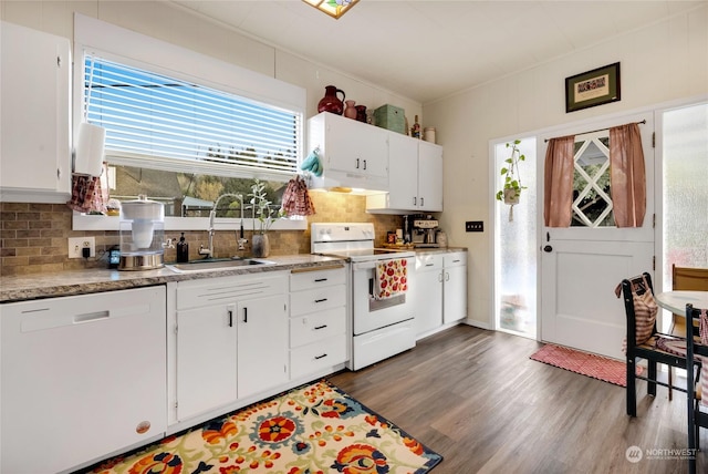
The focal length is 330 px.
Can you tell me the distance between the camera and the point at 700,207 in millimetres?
2438

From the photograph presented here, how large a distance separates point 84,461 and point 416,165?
3516 mm

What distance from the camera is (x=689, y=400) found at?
148 cm

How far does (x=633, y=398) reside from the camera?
196 centimetres

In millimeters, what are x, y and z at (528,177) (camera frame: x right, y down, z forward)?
(1822, -619, 3398)

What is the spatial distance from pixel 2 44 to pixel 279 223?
1.87m

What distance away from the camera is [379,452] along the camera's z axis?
5.62ft

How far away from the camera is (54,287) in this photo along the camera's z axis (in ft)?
4.77

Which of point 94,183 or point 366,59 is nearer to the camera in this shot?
point 94,183

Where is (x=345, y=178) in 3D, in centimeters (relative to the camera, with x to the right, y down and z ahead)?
(-8, -54, 300)

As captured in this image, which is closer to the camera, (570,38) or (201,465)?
(201,465)

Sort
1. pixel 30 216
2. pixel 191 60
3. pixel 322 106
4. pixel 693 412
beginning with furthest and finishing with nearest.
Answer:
1. pixel 322 106
2. pixel 191 60
3. pixel 30 216
4. pixel 693 412

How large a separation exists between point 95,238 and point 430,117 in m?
3.73

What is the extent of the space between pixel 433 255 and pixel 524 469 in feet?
6.70

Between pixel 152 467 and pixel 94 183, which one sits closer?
pixel 152 467

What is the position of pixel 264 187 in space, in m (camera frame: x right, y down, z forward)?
(-0.80, -0.44, 2.93)

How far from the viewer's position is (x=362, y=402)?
7.18ft

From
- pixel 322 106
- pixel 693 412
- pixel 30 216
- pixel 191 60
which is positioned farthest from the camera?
pixel 322 106

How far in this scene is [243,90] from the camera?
8.86 ft

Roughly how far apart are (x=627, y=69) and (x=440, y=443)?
129 inches

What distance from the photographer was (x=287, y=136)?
304 centimetres

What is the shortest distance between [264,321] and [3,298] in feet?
3.99

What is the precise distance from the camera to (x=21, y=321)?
4.57 feet
